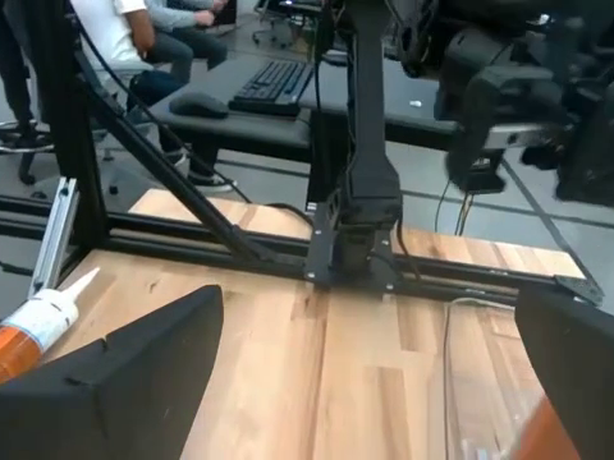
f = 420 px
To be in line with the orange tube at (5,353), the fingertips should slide 312 millimetres to the left.
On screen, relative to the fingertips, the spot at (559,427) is lower.
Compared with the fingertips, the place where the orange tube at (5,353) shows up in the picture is lower.
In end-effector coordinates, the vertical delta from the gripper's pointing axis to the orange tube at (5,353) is 181 millimetres down.
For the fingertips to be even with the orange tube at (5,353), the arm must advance 217 millimetres.
